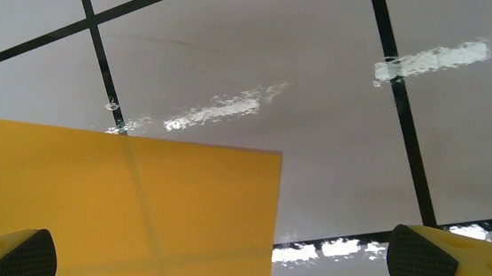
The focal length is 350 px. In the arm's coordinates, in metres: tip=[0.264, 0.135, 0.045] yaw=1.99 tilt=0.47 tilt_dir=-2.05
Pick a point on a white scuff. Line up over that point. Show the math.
White scuff: pixel (472, 51)
Where the gripper would land: (250, 201)
Error right in the image ≈ 0.067 m
Error up in the image ≈ 0.051 m
Image right, in the arm's axes = (cos(yaw), sin(yaw)) = (cos(1.99), sin(1.99)) = (-0.407, 0.913)
Image up, in the arm's axes = (-sin(yaw), cos(yaw)) = (-0.913, -0.407)
Move = error right × image right + error up × image up = 0.067 × (-0.407, 0.913) + 0.051 × (-0.913, -0.407) = (-0.074, 0.040) m
Goal = tip + move = (0.264, 0.135) + (-0.074, 0.040) = (0.190, 0.175) m
Distance to move = √((-0.074)² + 0.040²) = 0.084 m
Already lined up (within 0.02 m)? 0.084 ≥ 0.02, so no
